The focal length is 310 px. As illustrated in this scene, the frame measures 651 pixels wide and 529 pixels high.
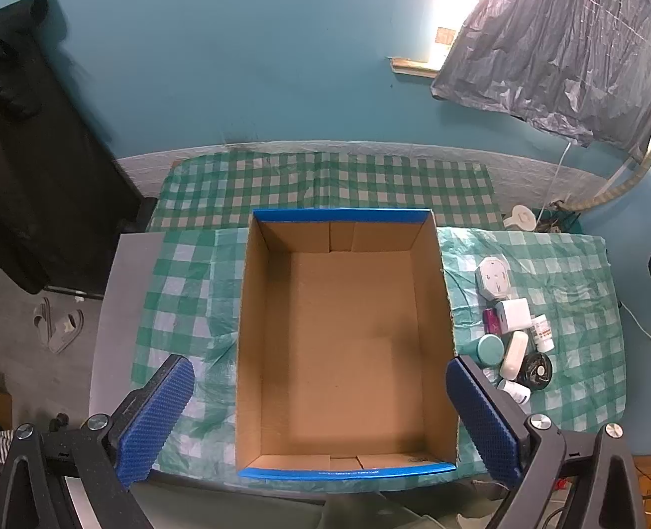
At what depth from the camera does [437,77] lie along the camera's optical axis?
61.7 cm

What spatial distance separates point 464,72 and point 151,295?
849 mm

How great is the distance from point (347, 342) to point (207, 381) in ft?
0.675

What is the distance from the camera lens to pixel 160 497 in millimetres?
722

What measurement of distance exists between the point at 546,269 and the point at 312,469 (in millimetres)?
496

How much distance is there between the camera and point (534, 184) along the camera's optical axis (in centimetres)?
104.4

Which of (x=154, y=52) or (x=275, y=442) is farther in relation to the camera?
(x=154, y=52)

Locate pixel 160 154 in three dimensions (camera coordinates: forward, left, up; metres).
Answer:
(0.973, 0.617, 0.418)

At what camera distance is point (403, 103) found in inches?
31.22

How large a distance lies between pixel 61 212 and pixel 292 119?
0.842 metres

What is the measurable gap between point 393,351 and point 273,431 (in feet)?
0.643

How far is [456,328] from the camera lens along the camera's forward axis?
41.3 cm

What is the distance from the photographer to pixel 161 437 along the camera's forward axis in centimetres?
8.3

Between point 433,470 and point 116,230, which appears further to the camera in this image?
point 116,230

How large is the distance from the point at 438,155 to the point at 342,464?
977mm

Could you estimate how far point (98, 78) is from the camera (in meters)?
0.616

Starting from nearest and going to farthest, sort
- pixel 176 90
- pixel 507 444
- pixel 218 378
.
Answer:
pixel 507 444 < pixel 218 378 < pixel 176 90

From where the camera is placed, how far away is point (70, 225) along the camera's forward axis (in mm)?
780

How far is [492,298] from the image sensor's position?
0.419 metres

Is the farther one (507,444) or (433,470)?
(433,470)

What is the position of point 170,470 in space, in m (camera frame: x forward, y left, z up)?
(0.324, 0.222, -0.297)

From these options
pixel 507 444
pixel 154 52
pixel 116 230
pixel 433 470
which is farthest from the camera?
pixel 116 230

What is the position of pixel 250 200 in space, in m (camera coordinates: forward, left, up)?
(0.936, 0.239, 0.205)
